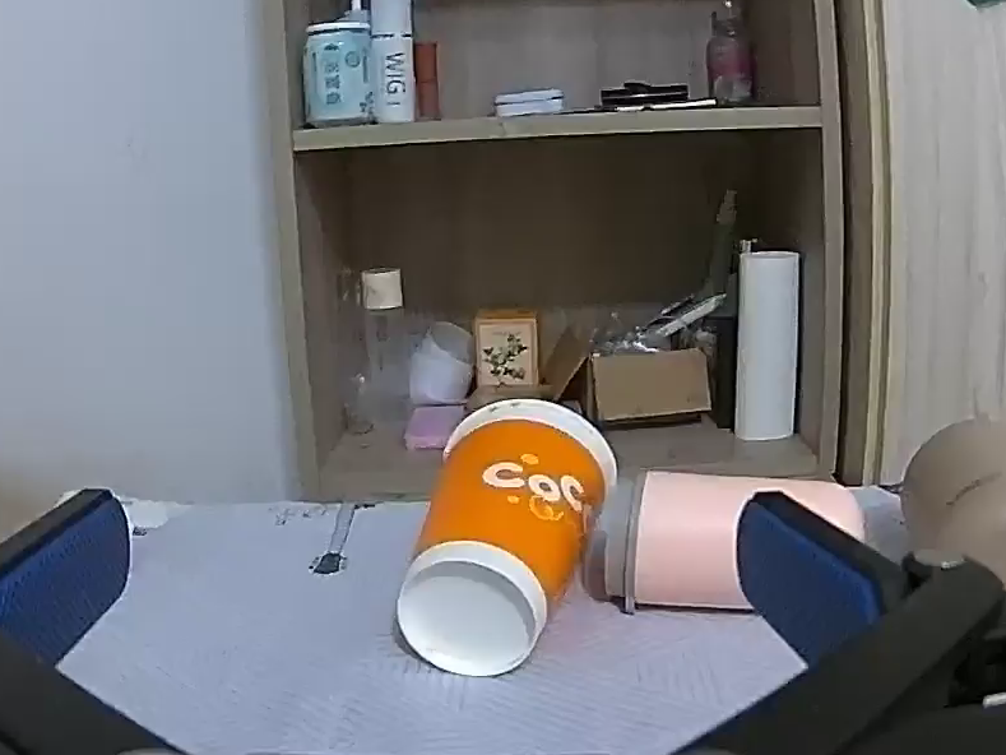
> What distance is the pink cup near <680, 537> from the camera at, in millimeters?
401 mm
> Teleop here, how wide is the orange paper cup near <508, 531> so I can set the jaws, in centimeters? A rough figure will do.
7 cm
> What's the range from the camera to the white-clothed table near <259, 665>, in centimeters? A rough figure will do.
39 cm
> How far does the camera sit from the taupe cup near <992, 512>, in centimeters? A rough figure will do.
33 cm
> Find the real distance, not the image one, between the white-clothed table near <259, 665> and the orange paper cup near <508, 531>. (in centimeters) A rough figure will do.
12 cm
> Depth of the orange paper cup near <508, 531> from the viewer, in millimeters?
384 mm
